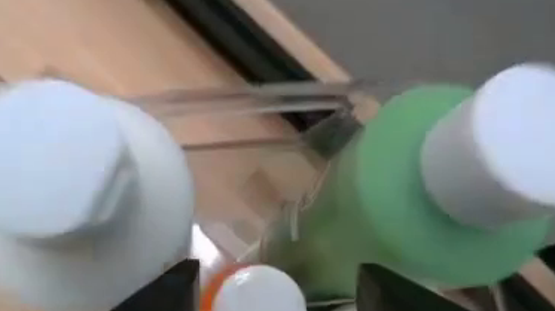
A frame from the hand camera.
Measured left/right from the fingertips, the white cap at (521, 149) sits 41 millimeters right.
